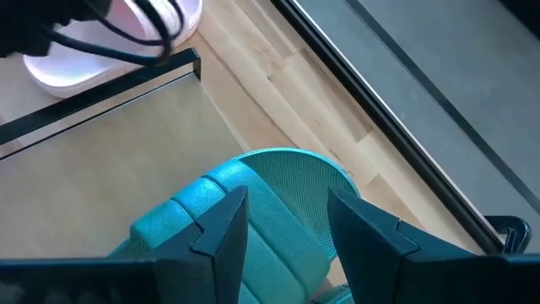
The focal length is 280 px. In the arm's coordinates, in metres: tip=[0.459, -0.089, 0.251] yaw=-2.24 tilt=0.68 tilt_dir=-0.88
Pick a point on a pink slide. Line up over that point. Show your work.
Pink slide: at (68, 72)
Spot straight below the gripper: (271, 212)
Offset right in the picture ≈ -0.231 m
Offset up in the picture ≈ 0.183 m
Picture right, in the arm's axes = (cos(yaw), sin(yaw)) = (cos(-2.24), sin(-2.24)) = (-0.620, -0.784)
Picture up, in the arm's axes = (-sin(yaw), cos(yaw)) = (0.784, -0.620)
Move = offset right × picture right + offset up × picture up = -0.231 × (-0.620, -0.784) + 0.183 × (0.784, -0.620) = (0.287, 0.068) m
New position = tip + move = (0.459, -0.089) + (0.287, 0.068) = (0.746, -0.021) m
Distance to move = √(0.287² + 0.068²) = 0.295 m
Lined up before the move (within 0.02 m)? 0.295 ≥ 0.02, so no
